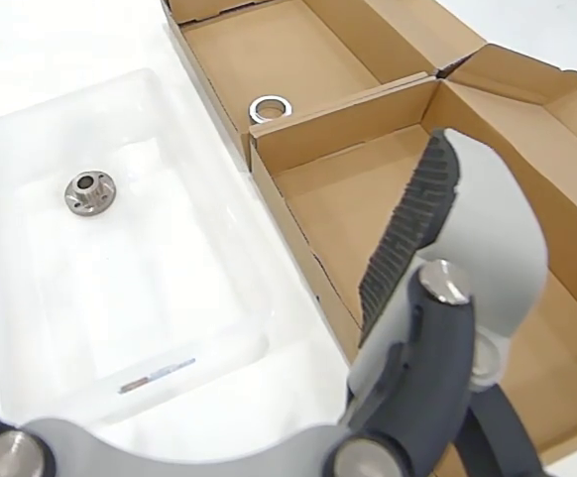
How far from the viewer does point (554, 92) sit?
0.629m

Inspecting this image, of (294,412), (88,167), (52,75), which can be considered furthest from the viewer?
(52,75)

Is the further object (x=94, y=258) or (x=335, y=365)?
(x=94, y=258)

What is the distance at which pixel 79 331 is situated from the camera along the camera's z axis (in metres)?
0.427

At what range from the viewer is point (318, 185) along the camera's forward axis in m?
0.516

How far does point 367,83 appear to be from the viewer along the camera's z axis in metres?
0.597

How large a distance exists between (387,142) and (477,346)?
0.486m

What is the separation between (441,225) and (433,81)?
473mm

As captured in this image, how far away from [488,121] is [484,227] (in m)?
0.442

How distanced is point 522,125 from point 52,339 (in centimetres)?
51.9

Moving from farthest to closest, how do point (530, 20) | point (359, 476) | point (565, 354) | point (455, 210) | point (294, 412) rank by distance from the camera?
point (530, 20)
point (565, 354)
point (294, 412)
point (455, 210)
point (359, 476)

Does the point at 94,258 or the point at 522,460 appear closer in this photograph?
the point at 522,460

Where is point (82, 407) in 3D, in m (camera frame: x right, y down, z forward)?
(-0.171, 0.139, 0.398)

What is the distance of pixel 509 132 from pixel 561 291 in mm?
151

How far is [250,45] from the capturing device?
0.629 m

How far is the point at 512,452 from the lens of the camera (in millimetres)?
80

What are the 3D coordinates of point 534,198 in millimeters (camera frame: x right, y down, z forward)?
(216, -37, 463)

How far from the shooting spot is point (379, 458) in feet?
0.215

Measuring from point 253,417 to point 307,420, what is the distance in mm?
42

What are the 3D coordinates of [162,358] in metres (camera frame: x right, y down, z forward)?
(-0.111, 0.102, 0.420)

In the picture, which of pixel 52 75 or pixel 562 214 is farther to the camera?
pixel 52 75

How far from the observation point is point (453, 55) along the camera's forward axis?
56.7 cm

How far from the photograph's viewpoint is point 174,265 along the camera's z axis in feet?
1.520
